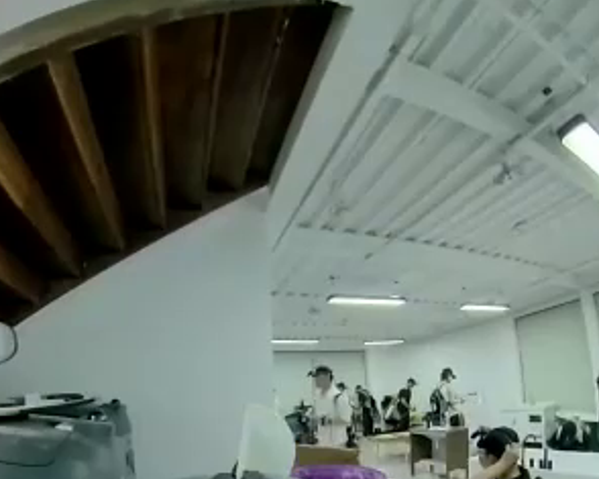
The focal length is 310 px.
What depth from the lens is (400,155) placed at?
2.221 m

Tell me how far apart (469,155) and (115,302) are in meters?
2.564

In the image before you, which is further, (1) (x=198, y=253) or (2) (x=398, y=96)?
(1) (x=198, y=253)

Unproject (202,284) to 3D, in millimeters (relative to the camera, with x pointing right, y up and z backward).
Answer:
(-575, -255, -1765)

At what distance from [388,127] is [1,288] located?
7.804 feet

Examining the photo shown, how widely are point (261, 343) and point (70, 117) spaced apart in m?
1.513

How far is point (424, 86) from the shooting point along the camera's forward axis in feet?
5.122

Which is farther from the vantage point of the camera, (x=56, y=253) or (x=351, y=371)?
(x=351, y=371)

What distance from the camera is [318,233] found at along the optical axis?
303.4 centimetres

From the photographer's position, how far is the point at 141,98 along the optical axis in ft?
3.250

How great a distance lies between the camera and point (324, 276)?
4.068 metres

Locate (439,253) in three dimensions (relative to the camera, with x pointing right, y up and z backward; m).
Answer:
(1.654, -0.119, -3.645)

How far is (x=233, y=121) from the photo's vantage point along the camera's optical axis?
153.2 cm

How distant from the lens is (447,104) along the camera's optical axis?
159.1 cm

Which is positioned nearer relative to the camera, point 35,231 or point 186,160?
point 35,231

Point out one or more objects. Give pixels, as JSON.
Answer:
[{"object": "scoop", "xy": [263, 443]}]

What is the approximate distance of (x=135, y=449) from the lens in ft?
3.922

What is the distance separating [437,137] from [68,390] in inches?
106.91
